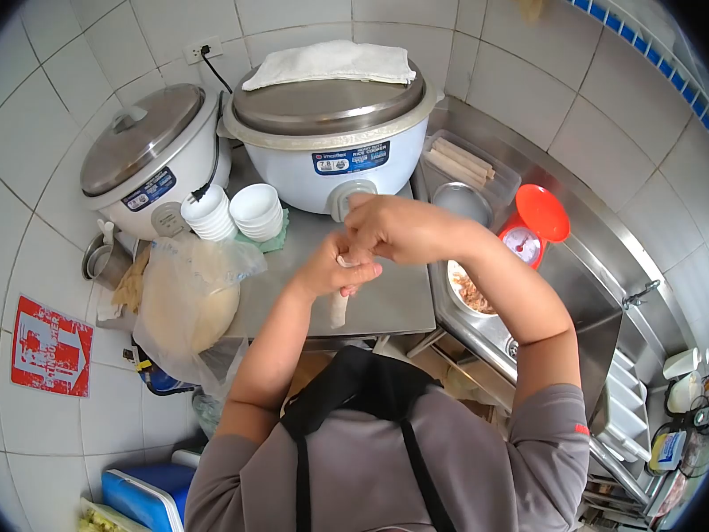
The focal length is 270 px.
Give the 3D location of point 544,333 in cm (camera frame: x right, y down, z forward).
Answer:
(22.5, 7.7, 25.6)

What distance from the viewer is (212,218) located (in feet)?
1.747

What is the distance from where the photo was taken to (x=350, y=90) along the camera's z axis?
40.8cm

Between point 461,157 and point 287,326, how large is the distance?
2.398 feet

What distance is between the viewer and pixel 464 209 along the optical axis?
0.659 metres

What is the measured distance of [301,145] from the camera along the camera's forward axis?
1.288 feet

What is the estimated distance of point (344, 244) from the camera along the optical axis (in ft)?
0.972

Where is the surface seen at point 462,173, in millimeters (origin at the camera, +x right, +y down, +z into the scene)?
(331, -283, 749)

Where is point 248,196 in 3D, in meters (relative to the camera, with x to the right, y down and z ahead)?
(-0.227, -0.151, 0.543)

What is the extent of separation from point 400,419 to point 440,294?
35.7 centimetres

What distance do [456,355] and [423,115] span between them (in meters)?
1.209

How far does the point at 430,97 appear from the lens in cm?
43.8

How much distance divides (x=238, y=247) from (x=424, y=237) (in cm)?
38.5

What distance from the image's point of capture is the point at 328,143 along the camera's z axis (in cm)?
39.0

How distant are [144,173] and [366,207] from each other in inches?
19.36

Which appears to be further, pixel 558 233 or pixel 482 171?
pixel 482 171

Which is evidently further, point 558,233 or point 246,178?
point 246,178

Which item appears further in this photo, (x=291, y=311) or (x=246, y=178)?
(x=246, y=178)

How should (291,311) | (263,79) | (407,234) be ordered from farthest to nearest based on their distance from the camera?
1. (263,79)
2. (291,311)
3. (407,234)

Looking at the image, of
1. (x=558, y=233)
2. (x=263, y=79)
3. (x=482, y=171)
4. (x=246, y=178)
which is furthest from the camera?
(x=246, y=178)

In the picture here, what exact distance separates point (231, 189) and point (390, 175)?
50.5 centimetres

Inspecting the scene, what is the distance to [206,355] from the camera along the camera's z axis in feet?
1.722

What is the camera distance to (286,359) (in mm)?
330
